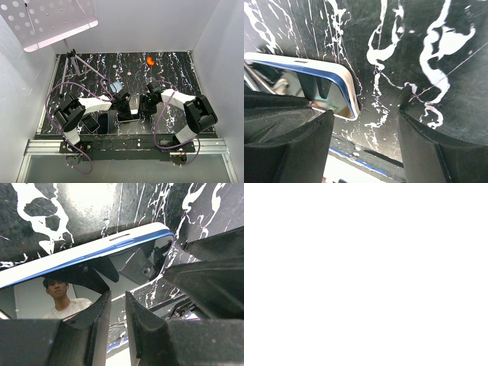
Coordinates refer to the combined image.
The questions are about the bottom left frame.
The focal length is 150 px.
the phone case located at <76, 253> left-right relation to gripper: left
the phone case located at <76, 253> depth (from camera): 4in
